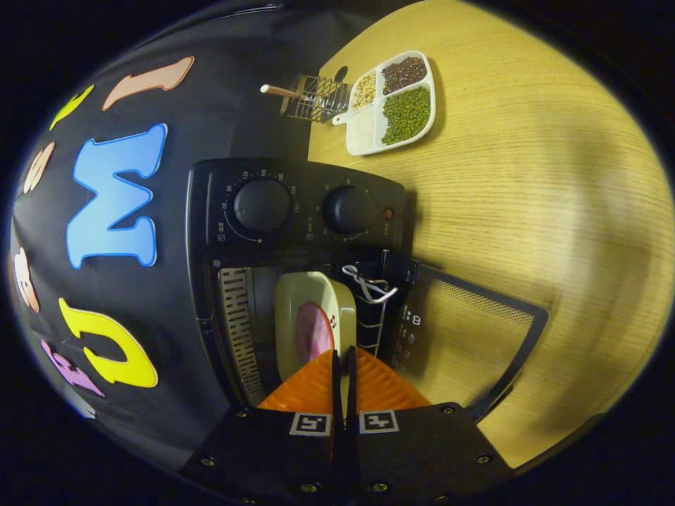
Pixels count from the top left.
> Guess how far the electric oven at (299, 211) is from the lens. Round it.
0.14 m
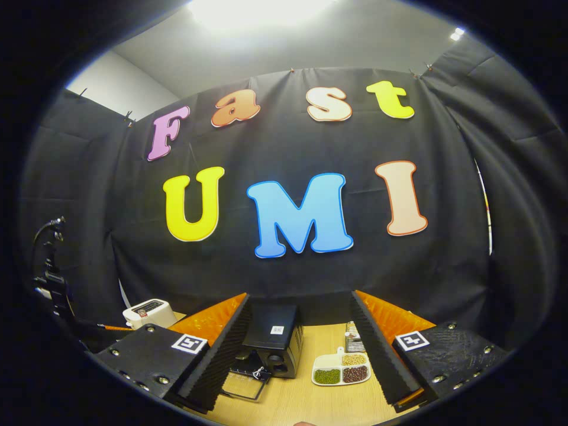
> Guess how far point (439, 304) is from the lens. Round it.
0.49 m
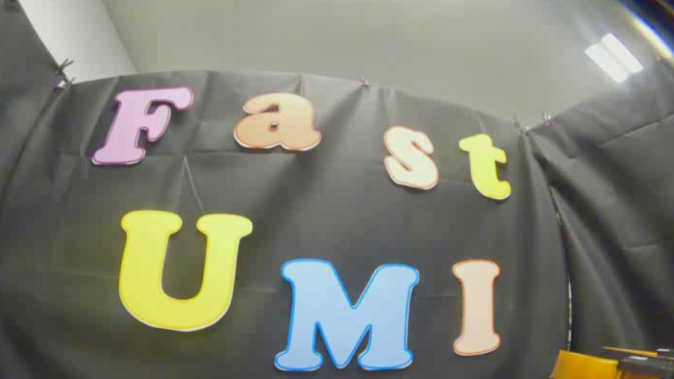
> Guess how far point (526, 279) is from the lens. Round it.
0.82 m
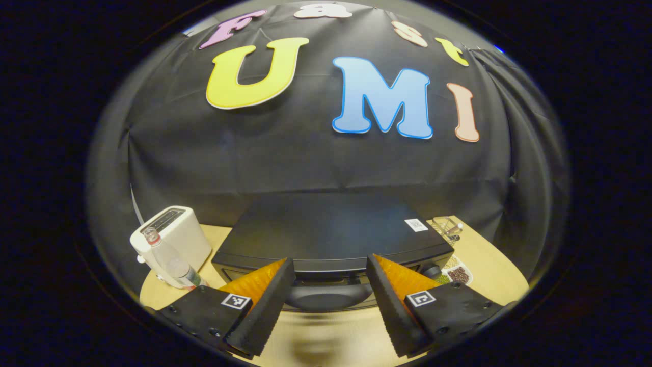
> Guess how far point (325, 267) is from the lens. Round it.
0.16 m
